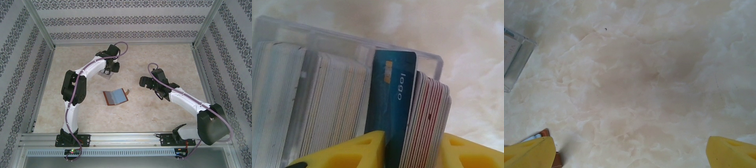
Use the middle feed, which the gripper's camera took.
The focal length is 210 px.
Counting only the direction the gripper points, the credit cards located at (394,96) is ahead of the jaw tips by 0.9cm.
